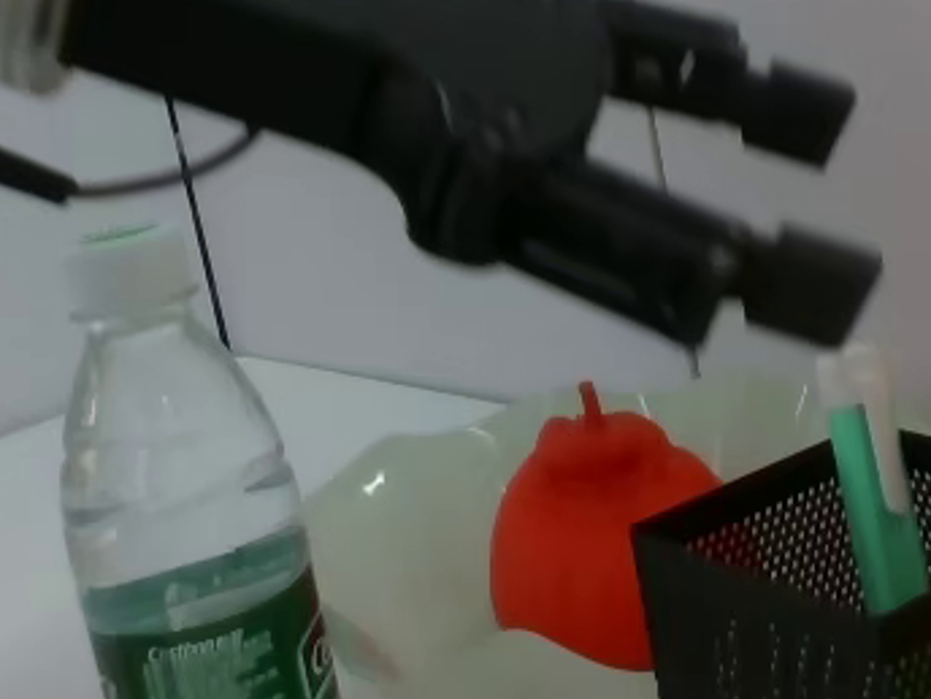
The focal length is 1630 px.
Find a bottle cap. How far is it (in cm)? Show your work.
Pixel: (128, 272)
Edges: (67, 284), (189, 260)
Size in the image = sqrt((189 - 67)^2 + (284 - 260)^2) = 124 px
True size: about 3.0 cm
Distance from the camera = focal length * true size / size in the image = 1630 * 3.0 / 124 = 39.4 cm
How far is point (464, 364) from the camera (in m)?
0.82
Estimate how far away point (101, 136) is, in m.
0.96
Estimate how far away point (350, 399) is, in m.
0.86
